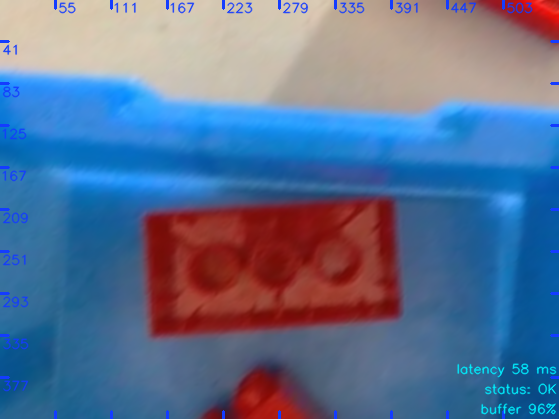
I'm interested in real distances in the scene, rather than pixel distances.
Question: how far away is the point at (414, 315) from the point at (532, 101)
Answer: 7.3 cm

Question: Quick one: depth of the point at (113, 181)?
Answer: 22.5 cm

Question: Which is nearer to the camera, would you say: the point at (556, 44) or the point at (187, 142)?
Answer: the point at (187, 142)

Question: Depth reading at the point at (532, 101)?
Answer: 22.5 cm

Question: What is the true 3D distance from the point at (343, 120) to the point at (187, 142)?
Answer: 3.4 cm

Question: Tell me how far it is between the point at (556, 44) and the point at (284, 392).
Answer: 13.0 cm

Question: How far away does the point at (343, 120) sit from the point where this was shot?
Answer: 17.1 cm

